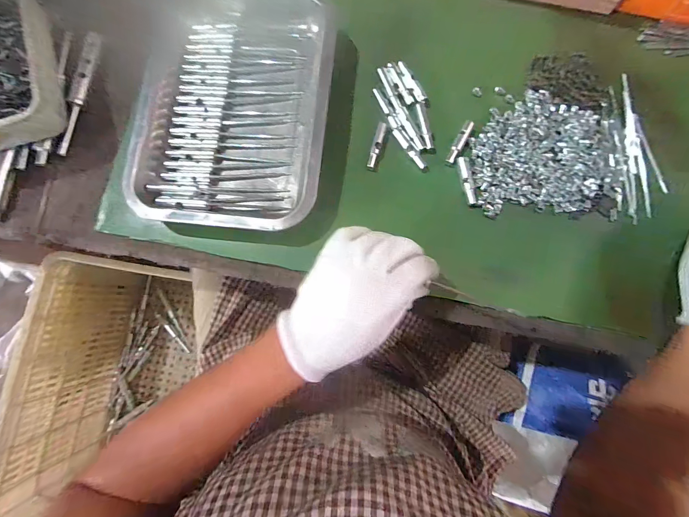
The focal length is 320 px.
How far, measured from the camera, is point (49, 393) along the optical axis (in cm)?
68.9

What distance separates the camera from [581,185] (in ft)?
1.10

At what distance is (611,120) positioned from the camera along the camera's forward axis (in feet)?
1.13

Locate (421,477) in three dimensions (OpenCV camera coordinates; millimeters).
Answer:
(57, 164, 243)

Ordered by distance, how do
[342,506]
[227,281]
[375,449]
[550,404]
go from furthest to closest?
[550,404]
[227,281]
[375,449]
[342,506]

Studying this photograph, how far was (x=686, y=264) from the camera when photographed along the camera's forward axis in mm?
272

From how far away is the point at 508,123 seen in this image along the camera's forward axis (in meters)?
0.34

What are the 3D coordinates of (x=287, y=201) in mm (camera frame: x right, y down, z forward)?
(-59, -59, 335)

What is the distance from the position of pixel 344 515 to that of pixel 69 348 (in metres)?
0.81

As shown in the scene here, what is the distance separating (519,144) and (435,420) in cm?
33.4

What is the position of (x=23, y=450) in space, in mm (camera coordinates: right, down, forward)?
(-648, 388, 655)

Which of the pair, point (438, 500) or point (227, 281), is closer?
point (438, 500)

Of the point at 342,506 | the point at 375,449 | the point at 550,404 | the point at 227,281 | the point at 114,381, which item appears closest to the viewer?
the point at 342,506

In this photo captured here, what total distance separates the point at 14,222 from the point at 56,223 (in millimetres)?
43

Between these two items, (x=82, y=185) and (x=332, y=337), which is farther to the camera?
(x=82, y=185)

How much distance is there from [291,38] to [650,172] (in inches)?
16.01

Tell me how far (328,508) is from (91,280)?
31.31 inches

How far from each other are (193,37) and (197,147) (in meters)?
0.12

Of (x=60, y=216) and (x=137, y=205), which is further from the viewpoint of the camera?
(x=60, y=216)

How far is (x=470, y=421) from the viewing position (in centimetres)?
43.1

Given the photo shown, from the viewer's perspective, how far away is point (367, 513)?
20.8 centimetres

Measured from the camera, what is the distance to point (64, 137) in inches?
13.79

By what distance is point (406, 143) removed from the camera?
0.34 meters
